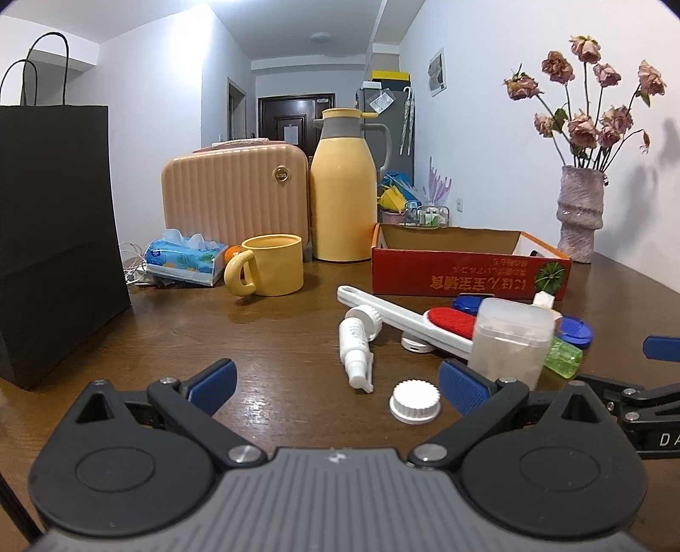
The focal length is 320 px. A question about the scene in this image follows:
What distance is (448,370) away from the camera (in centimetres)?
13.1

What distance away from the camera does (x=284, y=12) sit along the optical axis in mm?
2455

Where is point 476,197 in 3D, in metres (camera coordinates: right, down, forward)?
(0.835, -0.521, 1.753)

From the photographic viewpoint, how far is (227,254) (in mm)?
573

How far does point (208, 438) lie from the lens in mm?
63

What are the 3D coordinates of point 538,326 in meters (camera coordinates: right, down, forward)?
(0.151, 0.032, 0.205)

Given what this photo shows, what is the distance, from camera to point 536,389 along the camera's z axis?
0.252 meters

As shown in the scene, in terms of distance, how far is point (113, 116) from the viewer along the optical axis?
7.445 feet

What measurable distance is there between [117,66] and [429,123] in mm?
3220

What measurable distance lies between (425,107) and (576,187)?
2.354m

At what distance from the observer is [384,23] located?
2.549 metres

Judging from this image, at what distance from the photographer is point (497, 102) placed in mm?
1326

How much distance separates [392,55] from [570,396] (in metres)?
4.251

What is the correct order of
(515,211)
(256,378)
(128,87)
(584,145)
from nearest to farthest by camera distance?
1. (256,378)
2. (584,145)
3. (515,211)
4. (128,87)

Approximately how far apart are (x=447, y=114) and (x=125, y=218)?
10.107ft

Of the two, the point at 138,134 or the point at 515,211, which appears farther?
the point at 138,134

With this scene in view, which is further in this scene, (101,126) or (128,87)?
(128,87)

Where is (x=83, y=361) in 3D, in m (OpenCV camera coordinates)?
(-0.319, 0.098, 0.293)

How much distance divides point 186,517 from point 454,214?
2.308m

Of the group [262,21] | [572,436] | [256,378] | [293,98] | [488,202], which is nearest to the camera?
[572,436]

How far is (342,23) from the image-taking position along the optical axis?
110.47 inches

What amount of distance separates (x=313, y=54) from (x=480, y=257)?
4.782m

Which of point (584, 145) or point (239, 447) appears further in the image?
point (584, 145)
